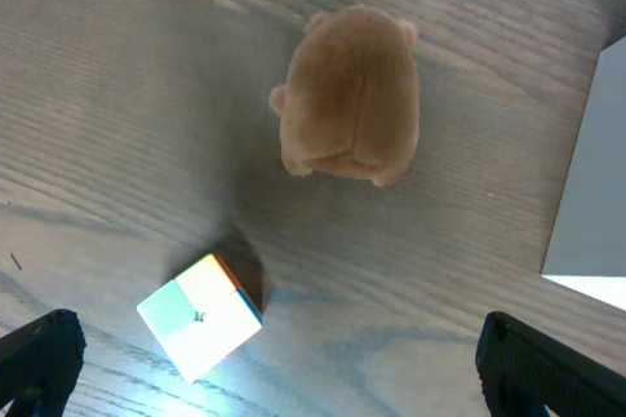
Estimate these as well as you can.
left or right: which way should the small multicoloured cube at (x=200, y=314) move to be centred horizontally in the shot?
Right.
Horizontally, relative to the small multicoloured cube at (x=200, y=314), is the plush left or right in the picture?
Right.
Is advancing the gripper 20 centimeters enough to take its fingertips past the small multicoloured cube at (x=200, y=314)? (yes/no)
Yes.
